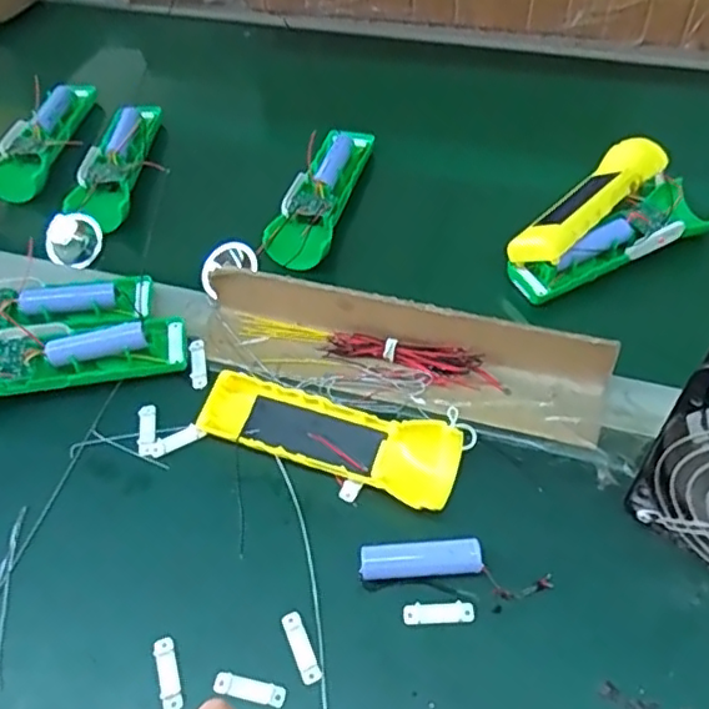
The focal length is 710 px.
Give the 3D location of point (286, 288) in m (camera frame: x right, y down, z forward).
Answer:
(-0.047, -0.046, 0.492)

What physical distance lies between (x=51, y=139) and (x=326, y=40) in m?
0.357

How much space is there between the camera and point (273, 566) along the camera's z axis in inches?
15.99

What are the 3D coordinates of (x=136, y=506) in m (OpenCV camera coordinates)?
(-0.135, 0.094, 0.438)

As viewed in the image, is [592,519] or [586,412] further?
[586,412]

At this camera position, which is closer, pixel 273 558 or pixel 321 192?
pixel 273 558

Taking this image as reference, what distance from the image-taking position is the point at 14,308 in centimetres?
51.3

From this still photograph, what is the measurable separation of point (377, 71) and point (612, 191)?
41.1 centimetres

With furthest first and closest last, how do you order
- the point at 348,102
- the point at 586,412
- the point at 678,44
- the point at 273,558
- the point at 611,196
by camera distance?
the point at 348,102, the point at 678,44, the point at 611,196, the point at 586,412, the point at 273,558

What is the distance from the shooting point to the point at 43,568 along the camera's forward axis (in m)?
0.421

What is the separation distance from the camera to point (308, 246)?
54.9 cm

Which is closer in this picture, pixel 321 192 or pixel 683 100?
pixel 321 192

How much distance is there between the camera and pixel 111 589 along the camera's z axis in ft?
1.341

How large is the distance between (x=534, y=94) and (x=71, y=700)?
0.739 m

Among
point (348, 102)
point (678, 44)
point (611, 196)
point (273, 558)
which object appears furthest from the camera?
point (348, 102)

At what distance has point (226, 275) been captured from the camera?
497 millimetres

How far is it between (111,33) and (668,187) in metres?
0.775

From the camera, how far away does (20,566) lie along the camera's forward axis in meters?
0.421

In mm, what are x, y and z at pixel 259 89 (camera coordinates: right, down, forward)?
(-123, -342, 911)

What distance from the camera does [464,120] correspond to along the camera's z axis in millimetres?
847

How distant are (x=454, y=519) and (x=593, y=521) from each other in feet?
0.263

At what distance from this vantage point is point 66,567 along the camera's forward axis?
1.378 feet

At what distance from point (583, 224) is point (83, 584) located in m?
0.412
